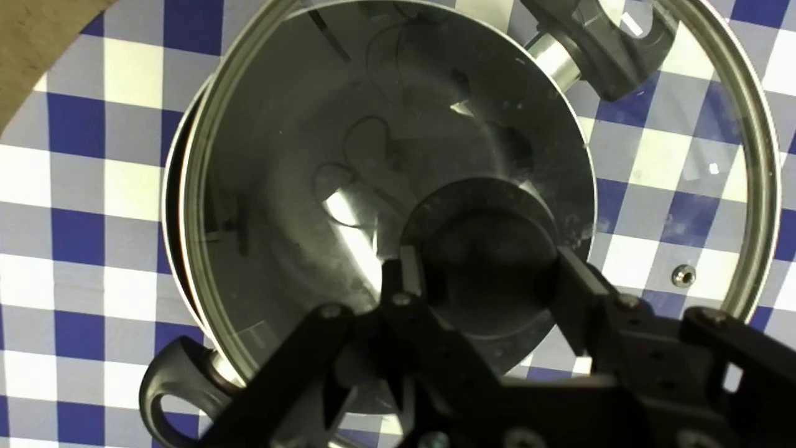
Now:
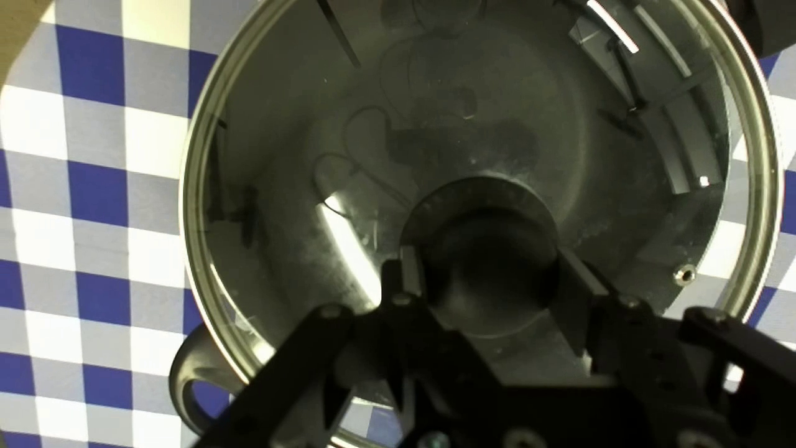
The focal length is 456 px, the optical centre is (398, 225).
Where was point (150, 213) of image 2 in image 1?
[126, 252]
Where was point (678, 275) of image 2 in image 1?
moved
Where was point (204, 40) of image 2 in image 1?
[174, 101]
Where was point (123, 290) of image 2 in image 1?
[98, 326]
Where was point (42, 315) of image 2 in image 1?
[20, 355]
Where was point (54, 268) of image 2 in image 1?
[34, 308]
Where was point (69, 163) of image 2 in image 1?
[53, 210]
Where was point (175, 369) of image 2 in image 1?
[144, 385]
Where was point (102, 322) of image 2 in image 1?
[77, 358]
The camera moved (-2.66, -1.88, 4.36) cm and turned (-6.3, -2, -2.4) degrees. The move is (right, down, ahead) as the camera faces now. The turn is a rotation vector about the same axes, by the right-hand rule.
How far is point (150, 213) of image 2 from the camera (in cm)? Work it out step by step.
Match in image 1: (126, 252)
Lens distortion: small
With the camera's turn undone = (126, 252) rotated by (6.3, 2, 2.4) degrees = (147, 191)
Parallax in y = 191 - 213 = -22 px
Pixels from centre = 191 - 225 = -34 px
Depth = (focal length * move down - pixels from centre * move ahead) / parallax = (456 * (-1.88) - (-34) * 4.36) / (-22) = (-857.28 - (-148.24)) / (-22) = -709.04 / (-22) = 32.2 cm
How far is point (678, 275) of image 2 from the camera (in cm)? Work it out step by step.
Match in image 1: it moved, so can't triangulate
Depth: about 20.8 cm
